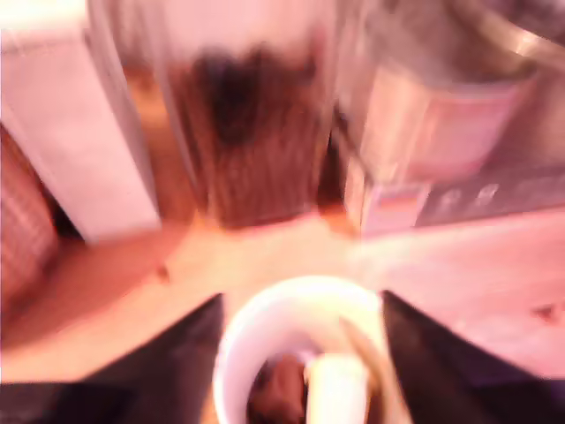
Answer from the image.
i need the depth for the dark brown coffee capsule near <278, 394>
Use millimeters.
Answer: 185 millimeters
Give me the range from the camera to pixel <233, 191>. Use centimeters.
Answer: 25.6 centimeters
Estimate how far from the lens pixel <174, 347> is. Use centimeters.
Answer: 9.5 centimeters
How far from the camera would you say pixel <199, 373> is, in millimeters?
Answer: 107 millimeters
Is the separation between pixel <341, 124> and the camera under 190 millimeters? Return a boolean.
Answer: false
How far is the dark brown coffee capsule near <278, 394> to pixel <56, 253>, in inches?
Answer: 7.4 inches
